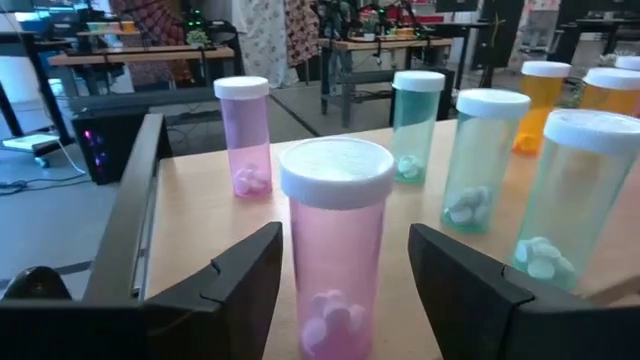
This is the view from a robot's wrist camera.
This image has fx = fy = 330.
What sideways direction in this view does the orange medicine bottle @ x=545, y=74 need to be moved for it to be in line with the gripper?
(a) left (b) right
(a)
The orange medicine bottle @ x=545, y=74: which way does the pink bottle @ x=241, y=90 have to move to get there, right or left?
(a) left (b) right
(b)
